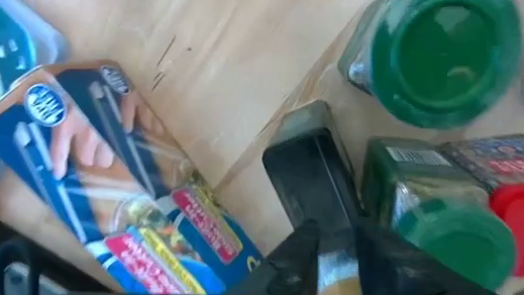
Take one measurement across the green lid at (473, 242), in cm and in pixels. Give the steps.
Real span ≈ 4.2 cm
Endpoints: (419, 206), (513, 268)
Apparent span = √((513 − 419)² + (268 − 206)²) = 113 px
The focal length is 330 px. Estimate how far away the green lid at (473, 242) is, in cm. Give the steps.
Depth = focal length × real span ÷ apparent span = 330 × 4.2 ÷ 113 = 12.3 cm
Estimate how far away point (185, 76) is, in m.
0.207
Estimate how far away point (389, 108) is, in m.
0.105
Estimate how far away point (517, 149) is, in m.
0.185
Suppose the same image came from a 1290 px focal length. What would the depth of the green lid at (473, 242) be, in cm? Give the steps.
Depth = focal length × real span ÷ apparent span = 1290 × 4.2 ÷ 113 = 47.9 cm
